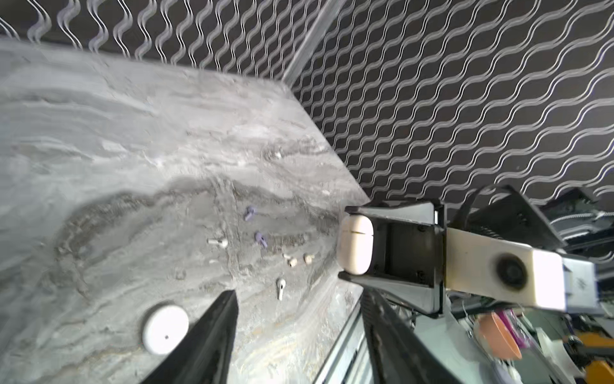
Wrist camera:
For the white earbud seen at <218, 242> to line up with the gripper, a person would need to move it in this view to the right.
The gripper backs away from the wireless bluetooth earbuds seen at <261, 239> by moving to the right.
